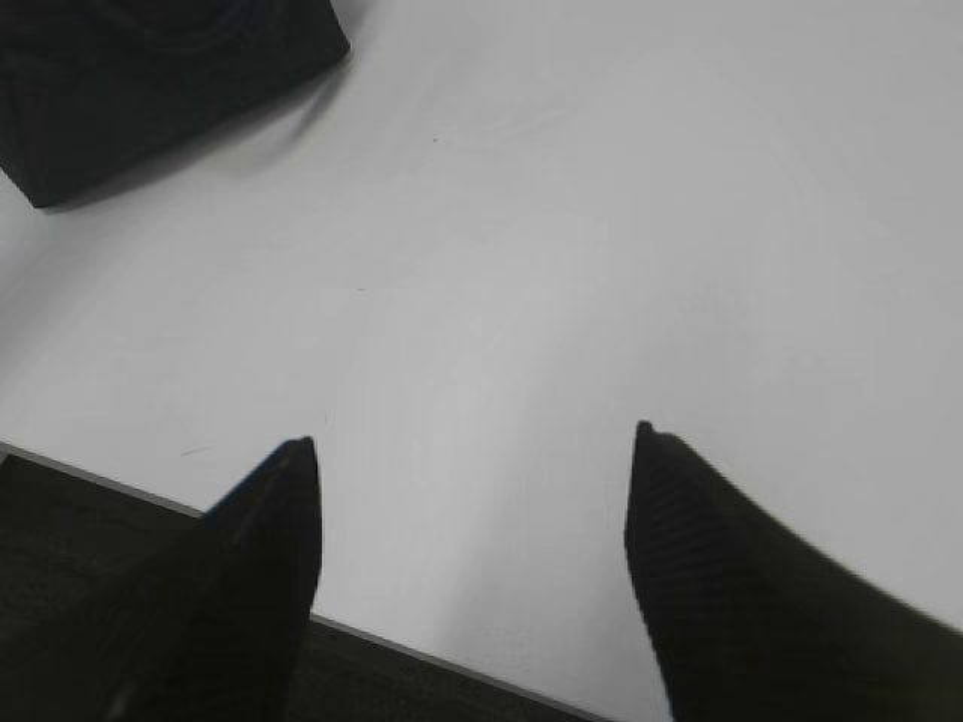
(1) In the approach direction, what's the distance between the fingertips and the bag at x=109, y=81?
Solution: around 31.8 cm
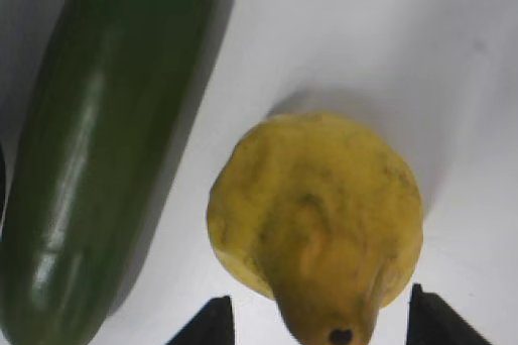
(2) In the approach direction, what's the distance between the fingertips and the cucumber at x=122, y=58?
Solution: around 7.4 cm
